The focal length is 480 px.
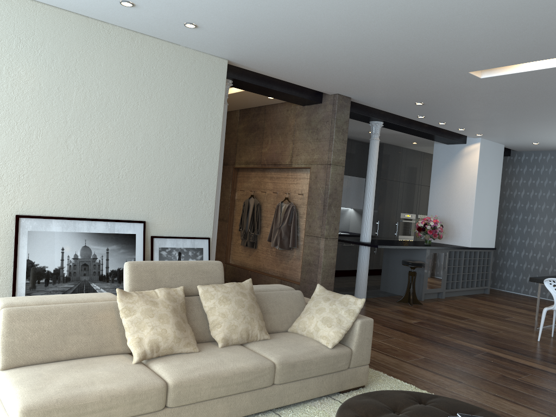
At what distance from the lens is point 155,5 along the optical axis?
4.03 meters

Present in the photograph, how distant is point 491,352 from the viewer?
5376 mm

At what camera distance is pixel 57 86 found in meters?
4.32

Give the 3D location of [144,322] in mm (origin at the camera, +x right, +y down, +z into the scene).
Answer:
(-856, 728, 3080)

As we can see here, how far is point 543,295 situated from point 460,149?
3.44m

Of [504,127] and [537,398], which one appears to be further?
[504,127]

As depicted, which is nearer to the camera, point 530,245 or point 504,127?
point 504,127

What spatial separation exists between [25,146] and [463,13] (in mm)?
3756

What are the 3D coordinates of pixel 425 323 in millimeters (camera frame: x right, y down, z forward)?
(1994, 1555, 6490)

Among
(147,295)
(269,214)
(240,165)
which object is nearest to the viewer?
(147,295)

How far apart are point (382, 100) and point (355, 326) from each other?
12.7 ft

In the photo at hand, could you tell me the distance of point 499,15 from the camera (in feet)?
11.9

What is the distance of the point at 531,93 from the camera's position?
18.5ft

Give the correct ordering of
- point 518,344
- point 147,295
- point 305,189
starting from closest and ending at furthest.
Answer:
point 147,295 < point 518,344 < point 305,189

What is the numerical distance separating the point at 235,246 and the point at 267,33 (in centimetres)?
458

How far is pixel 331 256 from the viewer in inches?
263

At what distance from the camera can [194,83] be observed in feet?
17.0

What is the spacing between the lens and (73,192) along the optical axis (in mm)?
4464

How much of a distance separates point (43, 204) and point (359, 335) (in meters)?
2.97

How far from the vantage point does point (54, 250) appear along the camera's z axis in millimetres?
4331

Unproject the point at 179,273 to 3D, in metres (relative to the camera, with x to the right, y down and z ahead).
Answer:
(-0.73, 0.48, 3.54)

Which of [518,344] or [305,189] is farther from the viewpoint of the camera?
[305,189]

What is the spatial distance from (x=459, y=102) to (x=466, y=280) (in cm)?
402
